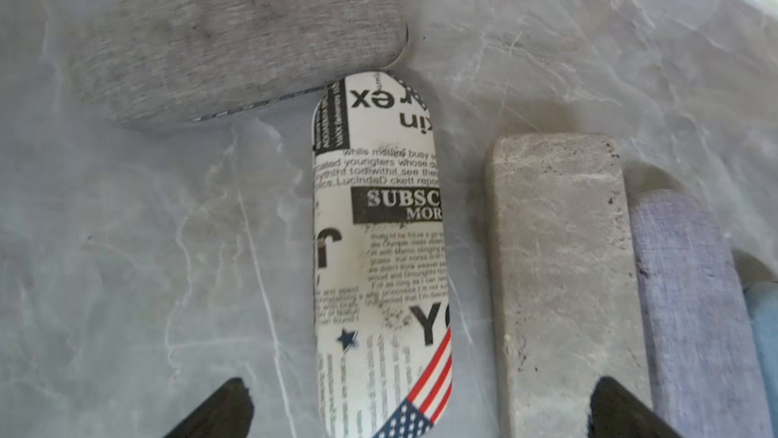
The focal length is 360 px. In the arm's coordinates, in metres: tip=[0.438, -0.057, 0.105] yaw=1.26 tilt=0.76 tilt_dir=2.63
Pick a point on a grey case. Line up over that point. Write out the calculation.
Grey case: at (222, 46)
Going straight down, the gripper lands at: (395, 366)
Error right in the picture ≈ -0.082 m
Error up in the picture ≈ 0.131 m
Picture right, in the arm's axes = (cos(yaw), sin(yaw)) = (cos(1.26), sin(1.26)) = (0.306, 0.952)
Picture up, in the arm's axes = (-sin(yaw), cos(yaw)) = (-0.952, 0.306)
Move = error right × picture right + error up × picture up = -0.082 × (0.306, 0.952) + 0.131 × (-0.952, 0.306) = (-0.150, -0.038) m
New position = tip + move = (0.438, -0.057) + (-0.150, -0.038) = (0.288, -0.095) m
Distance to move = √((-0.150)² + (-0.038)²) = 0.155 m
Lined up before the move (within 0.02 m)? 0.155 ≥ 0.02, so no
